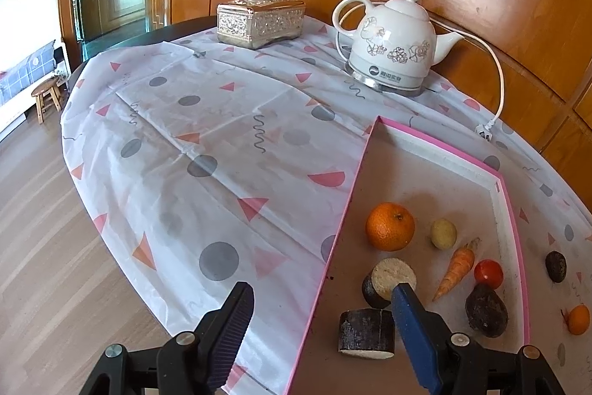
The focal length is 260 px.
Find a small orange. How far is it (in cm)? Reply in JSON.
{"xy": [388, 222], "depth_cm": 19.0}
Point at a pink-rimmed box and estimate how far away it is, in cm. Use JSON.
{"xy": [410, 168], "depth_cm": 28.5}
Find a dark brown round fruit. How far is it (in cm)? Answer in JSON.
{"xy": [486, 311], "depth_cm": 16.5}
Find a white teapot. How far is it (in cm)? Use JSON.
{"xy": [396, 43], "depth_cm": 33.9}
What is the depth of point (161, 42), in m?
0.412
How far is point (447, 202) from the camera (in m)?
0.267
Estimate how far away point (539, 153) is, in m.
0.407
